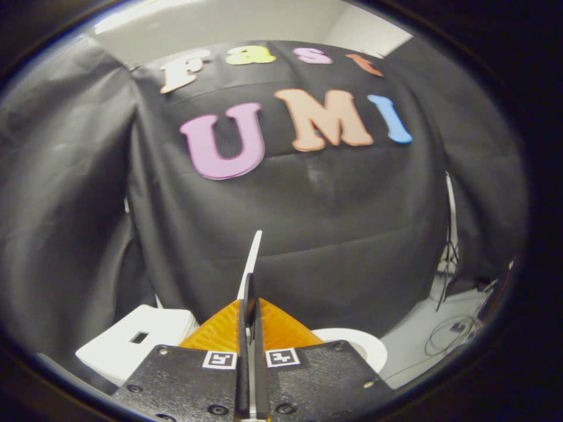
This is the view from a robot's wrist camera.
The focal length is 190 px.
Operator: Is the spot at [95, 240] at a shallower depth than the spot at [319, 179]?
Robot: Yes
